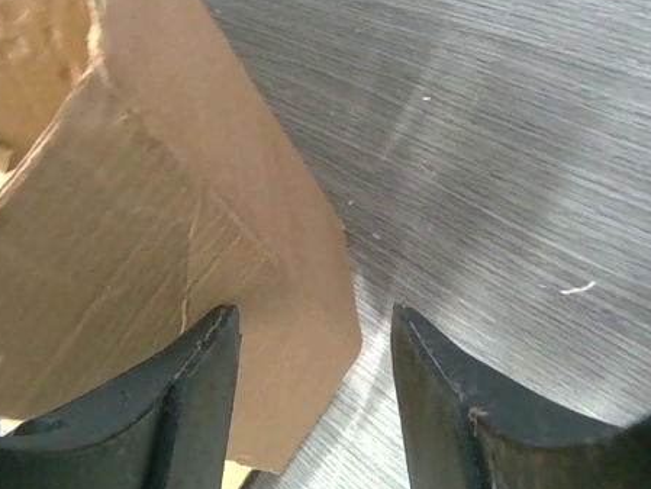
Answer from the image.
Straight-line distance, gripper fingertips to the paper box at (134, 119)?
The Euclidean distance from the gripper fingertips to the paper box is 70 millimeters.

